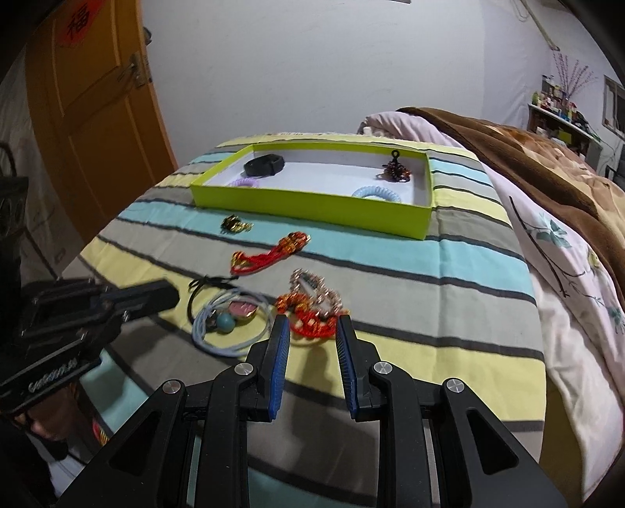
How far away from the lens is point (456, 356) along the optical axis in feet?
0.398

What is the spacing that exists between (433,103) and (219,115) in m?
1.306

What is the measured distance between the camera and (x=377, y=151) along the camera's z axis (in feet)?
0.974

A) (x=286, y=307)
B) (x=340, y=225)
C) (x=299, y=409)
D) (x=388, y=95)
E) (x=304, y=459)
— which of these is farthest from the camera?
(x=388, y=95)

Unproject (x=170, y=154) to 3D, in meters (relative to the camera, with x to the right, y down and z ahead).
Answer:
(-0.645, -0.494, 0.892)

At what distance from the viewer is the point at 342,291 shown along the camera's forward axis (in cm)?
17.1

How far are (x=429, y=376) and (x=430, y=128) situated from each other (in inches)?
24.01

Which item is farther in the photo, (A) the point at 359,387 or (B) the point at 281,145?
(B) the point at 281,145

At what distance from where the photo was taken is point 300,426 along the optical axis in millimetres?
107

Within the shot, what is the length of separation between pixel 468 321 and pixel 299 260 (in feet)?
0.456

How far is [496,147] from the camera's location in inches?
16.92

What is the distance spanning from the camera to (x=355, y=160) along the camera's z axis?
0.317m

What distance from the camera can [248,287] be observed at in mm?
182

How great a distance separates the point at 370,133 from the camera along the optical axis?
658 millimetres

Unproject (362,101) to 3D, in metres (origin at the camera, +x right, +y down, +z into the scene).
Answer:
(0.296, -0.924, 1.136)

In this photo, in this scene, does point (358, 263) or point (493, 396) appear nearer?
point (493, 396)

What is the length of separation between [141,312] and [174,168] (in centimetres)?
108.9

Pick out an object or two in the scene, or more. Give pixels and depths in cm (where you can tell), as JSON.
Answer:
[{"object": "green tray", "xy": [313, 213], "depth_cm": 22.5}, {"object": "black band", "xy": [264, 164]}]
